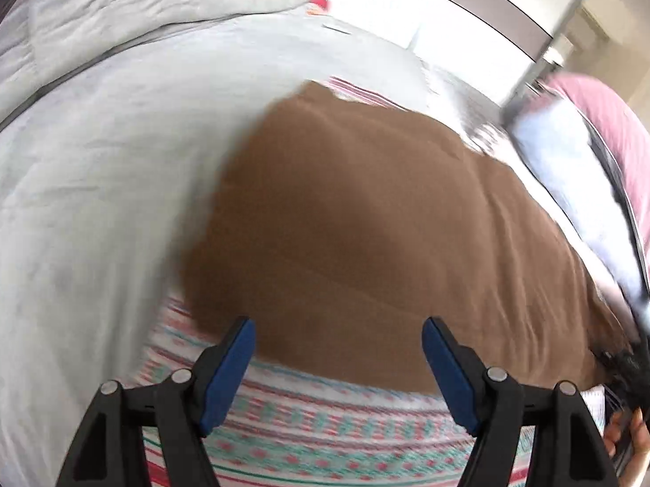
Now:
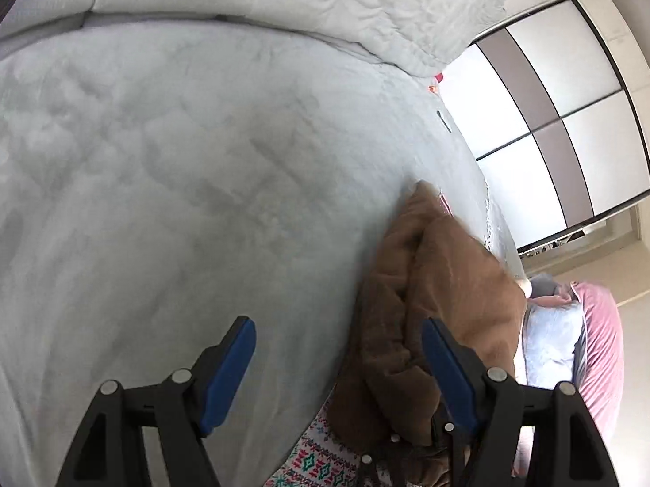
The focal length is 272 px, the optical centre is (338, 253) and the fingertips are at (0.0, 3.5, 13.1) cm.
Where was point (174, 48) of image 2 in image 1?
[14, 136]
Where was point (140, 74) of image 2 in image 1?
[4, 164]
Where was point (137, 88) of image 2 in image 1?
[5, 171]
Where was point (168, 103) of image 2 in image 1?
[25, 165]
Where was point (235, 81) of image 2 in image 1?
[66, 120]
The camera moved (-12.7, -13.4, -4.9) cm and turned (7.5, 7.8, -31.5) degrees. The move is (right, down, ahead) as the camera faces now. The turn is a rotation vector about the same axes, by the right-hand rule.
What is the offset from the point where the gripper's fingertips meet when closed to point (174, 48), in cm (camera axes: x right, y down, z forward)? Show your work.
Match in image 1: (14, 136)
Lens distortion: too large to triangulate
Depth by eye ≈ 14.2 cm
Right of the camera ≈ -13.4 cm
Down from the camera ≈ -16.7 cm
Offset = (right, down, depth) − fingertips = (-13.4, -16.7, 14.2) − (0.0, 3.5, 13.1) = (-13.4, -20.2, 1.1) cm
Would closing now pinch that exact spot? no
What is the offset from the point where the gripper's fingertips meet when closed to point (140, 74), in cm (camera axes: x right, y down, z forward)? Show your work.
Match in image 1: (4, 164)
Lens distortion: too large to triangulate
Depth by eye ≈ 12.5 cm
Right of the camera ≈ -14.6 cm
Down from the camera ≈ -13.1 cm
Offset = (right, down, depth) − fingertips = (-14.6, -13.1, 12.5) − (0.0, 3.5, 13.1) = (-14.6, -16.6, -0.6) cm
Would closing now pinch that exact spot? no
